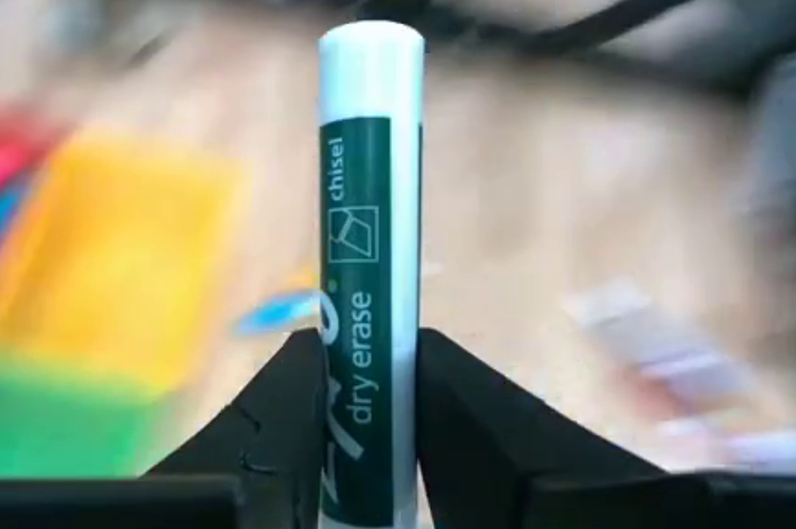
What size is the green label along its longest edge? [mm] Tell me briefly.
Probably 60 millimetres.
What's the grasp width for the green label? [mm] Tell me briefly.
Somewhere near 10 millimetres.
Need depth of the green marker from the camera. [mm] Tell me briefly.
Depth: 86 millimetres.
